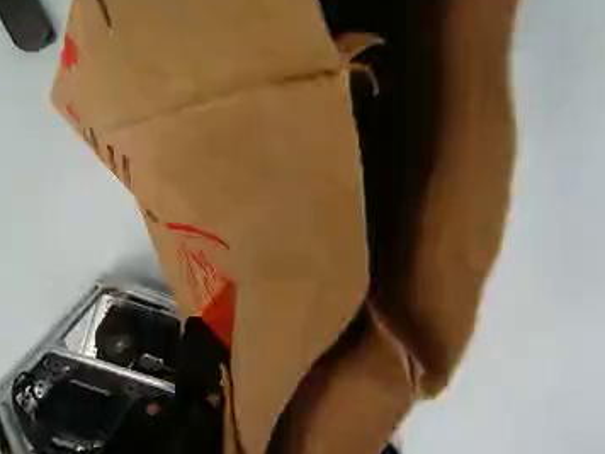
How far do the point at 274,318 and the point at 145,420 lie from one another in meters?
0.069

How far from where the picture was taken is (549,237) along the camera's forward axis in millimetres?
867

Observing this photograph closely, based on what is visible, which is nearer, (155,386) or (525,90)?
(155,386)

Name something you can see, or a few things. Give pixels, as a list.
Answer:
- bag (257, 138)

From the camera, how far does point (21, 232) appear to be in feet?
2.444

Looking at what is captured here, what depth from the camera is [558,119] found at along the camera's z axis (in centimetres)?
80.9

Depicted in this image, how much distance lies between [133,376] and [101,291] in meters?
0.234

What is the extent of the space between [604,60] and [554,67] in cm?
8.7

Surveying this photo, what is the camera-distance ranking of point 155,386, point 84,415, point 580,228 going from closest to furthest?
point 84,415 < point 155,386 < point 580,228

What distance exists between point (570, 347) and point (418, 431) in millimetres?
366

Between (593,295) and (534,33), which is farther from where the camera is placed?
(593,295)

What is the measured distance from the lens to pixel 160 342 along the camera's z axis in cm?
70.2

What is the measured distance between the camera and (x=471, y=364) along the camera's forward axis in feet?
3.037

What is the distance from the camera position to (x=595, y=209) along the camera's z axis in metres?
0.863

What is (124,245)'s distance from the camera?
2.551 ft

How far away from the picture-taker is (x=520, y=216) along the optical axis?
0.857 m

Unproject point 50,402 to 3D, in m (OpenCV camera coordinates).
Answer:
(-0.296, 0.207, 0.434)

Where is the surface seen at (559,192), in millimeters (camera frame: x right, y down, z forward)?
(484, -63, 845)
